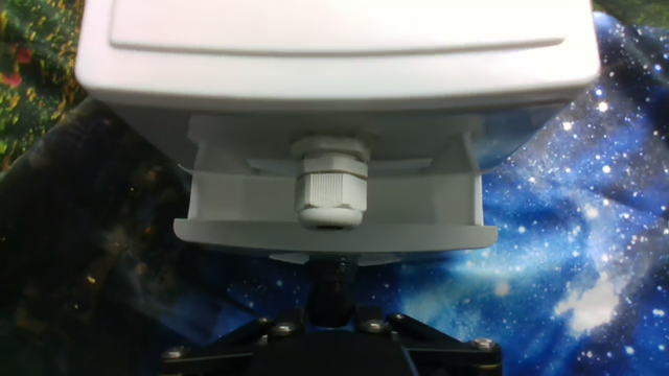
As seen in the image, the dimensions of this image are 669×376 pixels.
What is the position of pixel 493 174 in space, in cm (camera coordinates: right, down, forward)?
(11.5, -0.6, 34.8)

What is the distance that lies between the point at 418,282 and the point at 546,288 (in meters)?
0.088

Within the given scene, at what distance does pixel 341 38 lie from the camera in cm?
14.8

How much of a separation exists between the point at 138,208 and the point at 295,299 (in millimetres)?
136

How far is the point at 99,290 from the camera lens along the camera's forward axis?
33.9 cm

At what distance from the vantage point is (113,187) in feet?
1.162

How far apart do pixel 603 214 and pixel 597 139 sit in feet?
0.184

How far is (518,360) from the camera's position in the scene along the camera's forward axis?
12.53 inches

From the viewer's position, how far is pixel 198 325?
0.332 meters

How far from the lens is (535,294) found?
0.328 meters

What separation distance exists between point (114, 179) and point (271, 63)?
0.841ft

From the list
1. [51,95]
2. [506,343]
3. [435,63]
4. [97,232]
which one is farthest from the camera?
[51,95]

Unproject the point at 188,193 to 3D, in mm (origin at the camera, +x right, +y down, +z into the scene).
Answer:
(-112, 8, 355)

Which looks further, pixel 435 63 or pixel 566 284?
pixel 566 284

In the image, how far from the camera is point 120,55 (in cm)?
15.5

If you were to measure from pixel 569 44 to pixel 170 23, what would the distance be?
126 mm

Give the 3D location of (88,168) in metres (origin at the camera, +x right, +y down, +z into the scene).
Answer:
(-0.186, -0.011, 0.353)

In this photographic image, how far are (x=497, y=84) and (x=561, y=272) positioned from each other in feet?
0.764

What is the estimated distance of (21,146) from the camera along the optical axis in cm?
37.1

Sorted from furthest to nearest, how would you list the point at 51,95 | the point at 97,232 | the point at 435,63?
the point at 51,95
the point at 97,232
the point at 435,63

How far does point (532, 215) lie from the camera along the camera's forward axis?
340 millimetres

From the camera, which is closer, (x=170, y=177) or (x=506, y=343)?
(x=506, y=343)

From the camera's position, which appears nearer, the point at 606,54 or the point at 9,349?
the point at 9,349
